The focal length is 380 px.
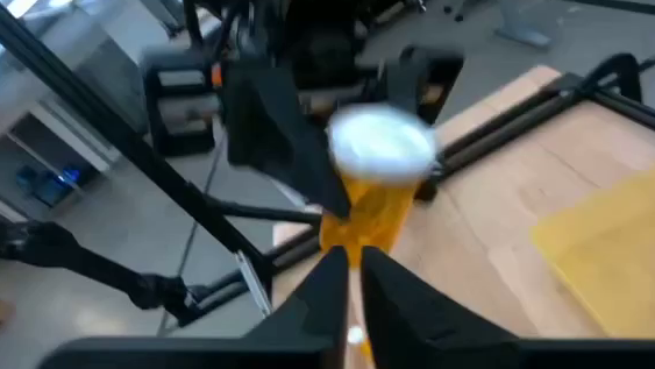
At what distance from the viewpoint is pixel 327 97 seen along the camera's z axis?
8.27 inches

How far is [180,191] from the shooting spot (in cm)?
70.2

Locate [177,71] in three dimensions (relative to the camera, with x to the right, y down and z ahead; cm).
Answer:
(-6.8, -5.1, 16.7)

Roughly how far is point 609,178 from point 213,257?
2.78 m

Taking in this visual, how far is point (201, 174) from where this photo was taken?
4403 millimetres

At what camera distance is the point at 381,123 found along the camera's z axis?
0.549 feet

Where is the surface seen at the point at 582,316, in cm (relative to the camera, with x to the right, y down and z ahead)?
(30.4, 15.7, 44.9)

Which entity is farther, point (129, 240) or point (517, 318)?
point (129, 240)

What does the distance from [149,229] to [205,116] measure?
4.40 meters

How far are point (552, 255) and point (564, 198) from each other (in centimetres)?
10.9

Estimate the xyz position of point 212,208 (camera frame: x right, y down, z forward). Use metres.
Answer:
(-0.228, 0.049, 0.734)

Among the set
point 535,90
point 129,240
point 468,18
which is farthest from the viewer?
point 129,240

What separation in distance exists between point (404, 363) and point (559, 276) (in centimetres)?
52.8

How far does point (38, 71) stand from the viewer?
0.56 metres

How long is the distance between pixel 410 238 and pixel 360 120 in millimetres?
569

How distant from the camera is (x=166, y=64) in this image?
16.3 cm

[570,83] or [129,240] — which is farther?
[129,240]

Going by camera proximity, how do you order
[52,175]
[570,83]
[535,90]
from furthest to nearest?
[52,175] → [535,90] → [570,83]

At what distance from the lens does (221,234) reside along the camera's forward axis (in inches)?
30.13

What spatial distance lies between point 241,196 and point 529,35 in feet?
8.26

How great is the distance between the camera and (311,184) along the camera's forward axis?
0.17 metres

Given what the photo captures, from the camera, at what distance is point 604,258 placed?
1.580ft

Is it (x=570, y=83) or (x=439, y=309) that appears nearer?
(x=439, y=309)
